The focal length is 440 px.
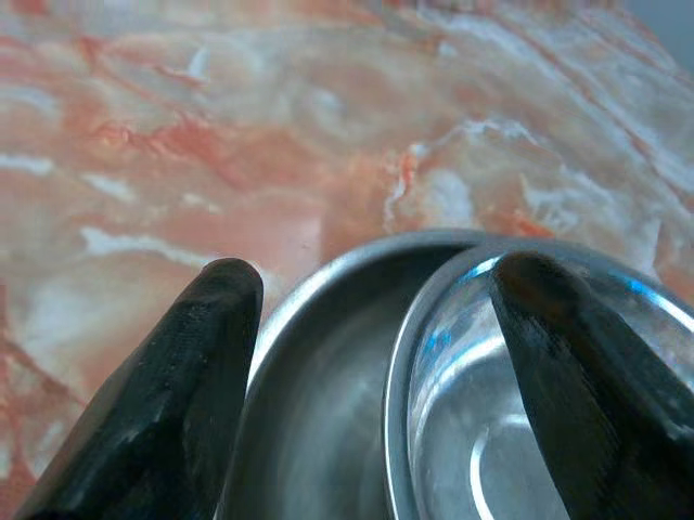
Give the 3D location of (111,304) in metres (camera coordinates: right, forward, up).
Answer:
(-0.084, 0.153, -0.016)

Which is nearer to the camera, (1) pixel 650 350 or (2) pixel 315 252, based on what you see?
(1) pixel 650 350

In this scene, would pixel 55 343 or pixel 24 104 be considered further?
pixel 24 104

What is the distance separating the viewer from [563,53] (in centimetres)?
42.5

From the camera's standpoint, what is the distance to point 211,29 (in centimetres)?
27.0

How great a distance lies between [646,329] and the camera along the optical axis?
0.530ft

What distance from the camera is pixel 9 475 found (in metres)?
0.12

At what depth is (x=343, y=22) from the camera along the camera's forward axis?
0.33 m

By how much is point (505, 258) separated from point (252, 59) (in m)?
0.22

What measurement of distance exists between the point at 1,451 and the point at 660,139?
467mm

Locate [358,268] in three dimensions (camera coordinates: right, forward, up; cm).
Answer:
(0.3, 16.7, -0.3)

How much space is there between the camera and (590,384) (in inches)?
2.57

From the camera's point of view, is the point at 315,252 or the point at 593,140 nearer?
the point at 315,252

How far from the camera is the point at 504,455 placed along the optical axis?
0.15 meters

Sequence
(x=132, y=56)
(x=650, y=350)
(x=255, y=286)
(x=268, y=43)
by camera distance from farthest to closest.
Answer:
(x=268, y=43) > (x=132, y=56) > (x=255, y=286) > (x=650, y=350)

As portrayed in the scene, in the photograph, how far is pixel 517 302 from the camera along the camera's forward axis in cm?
8.9

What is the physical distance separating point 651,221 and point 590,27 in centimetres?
33.0

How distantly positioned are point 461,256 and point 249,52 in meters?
0.20

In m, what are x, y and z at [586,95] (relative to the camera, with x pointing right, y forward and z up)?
(0.204, 0.380, 0.143)

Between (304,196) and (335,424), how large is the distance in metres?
0.11

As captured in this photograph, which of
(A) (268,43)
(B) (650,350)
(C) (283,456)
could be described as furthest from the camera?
(A) (268,43)

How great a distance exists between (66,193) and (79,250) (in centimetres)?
2.9

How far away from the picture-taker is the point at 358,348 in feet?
0.52
